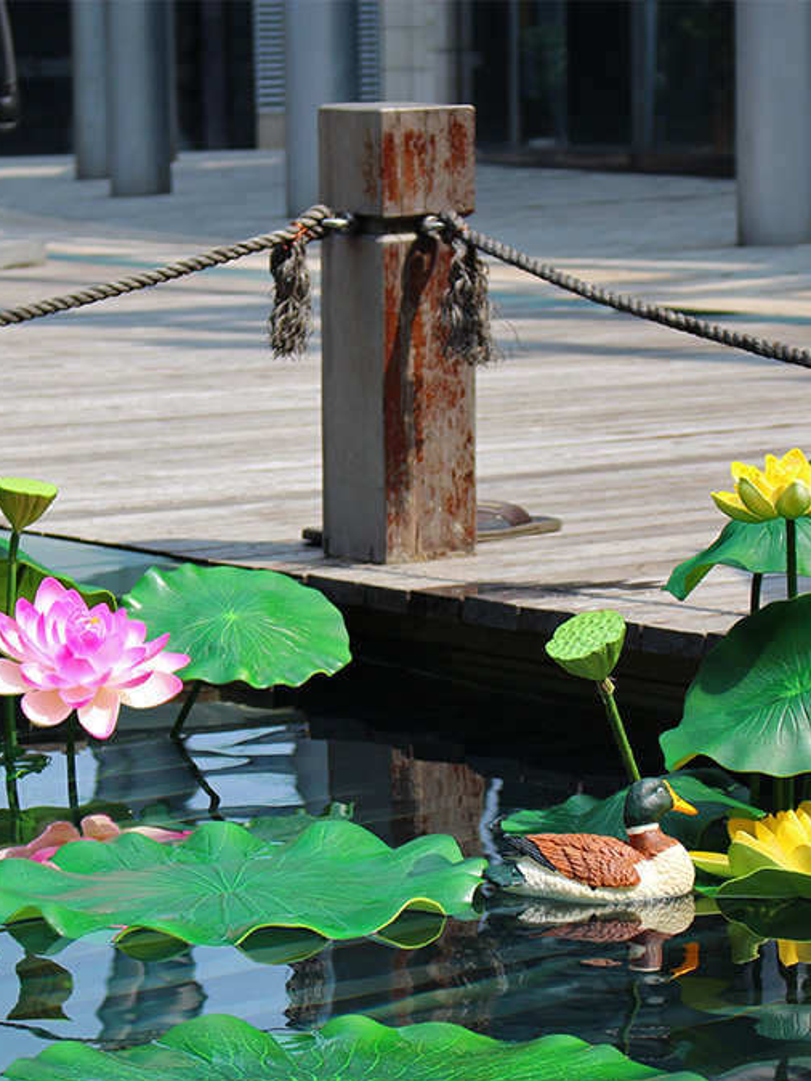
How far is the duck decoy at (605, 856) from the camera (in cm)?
544.5
